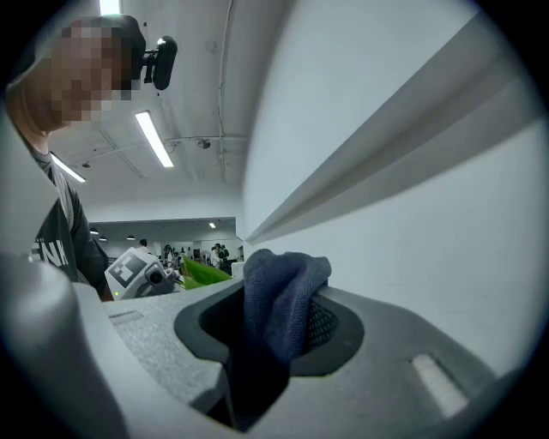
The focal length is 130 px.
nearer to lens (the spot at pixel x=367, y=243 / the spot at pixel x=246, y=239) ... The spot at pixel x=367, y=243
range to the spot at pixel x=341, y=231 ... 53 cm
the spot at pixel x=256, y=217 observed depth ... 150 cm
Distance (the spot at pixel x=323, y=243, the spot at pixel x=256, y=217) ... 97 cm
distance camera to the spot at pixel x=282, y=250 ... 121 cm
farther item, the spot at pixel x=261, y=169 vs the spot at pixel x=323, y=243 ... The spot at pixel x=261, y=169
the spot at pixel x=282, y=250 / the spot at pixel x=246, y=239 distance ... 166 cm
